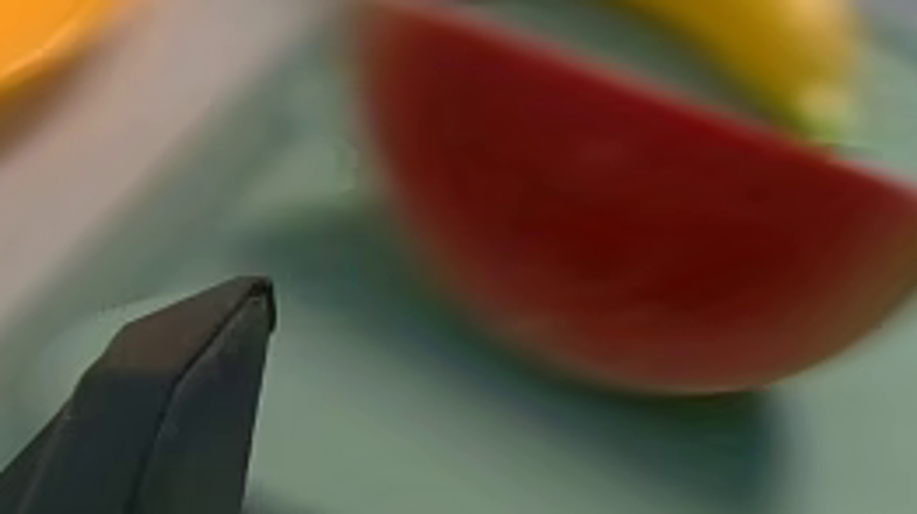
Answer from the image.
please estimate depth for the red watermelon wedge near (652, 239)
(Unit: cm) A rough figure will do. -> approx. 25 cm
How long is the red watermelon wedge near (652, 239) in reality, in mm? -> approx. 101 mm
